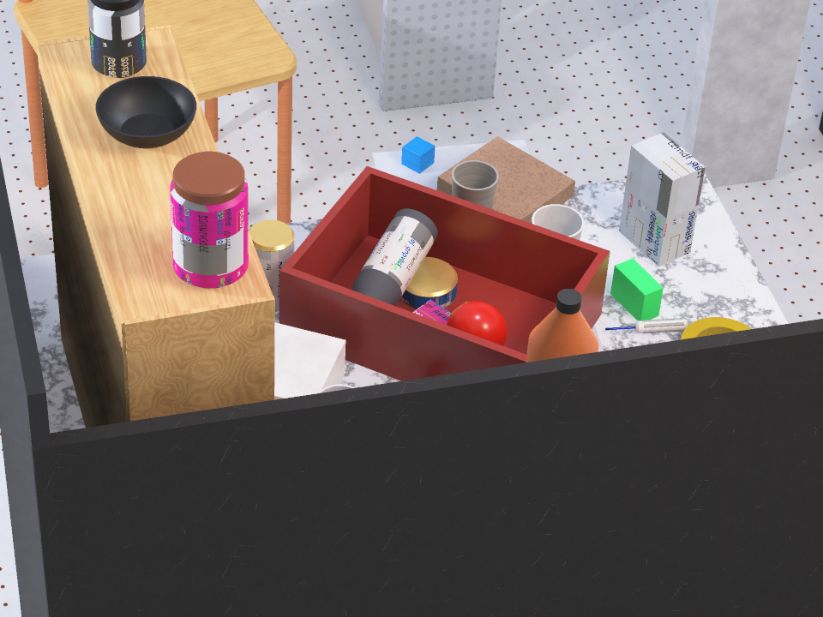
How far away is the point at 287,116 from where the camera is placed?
4.23 meters

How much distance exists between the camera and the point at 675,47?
5043 millimetres

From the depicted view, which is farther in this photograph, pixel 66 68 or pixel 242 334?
pixel 66 68

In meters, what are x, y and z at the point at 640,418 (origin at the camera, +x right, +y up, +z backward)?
(0.266, -0.128, -2.562)

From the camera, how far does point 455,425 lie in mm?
2489

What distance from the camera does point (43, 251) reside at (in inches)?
174.24

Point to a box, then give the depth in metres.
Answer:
(661, 199), 3.159 metres

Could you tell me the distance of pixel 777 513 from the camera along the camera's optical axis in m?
2.75

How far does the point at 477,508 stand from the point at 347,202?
0.67 metres

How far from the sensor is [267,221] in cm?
307.6

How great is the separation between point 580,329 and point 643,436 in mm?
195

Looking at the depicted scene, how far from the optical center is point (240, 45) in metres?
4.19

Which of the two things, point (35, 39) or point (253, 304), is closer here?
point (253, 304)

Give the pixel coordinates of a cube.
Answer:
(417, 154)

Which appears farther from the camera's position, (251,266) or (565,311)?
(565,311)

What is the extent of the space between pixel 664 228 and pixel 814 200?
5.123 feet

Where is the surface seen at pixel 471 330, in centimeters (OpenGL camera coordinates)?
(8.0, -2.9, -297.3)

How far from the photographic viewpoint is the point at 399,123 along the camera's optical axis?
4.79 m

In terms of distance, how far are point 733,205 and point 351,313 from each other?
5.982ft
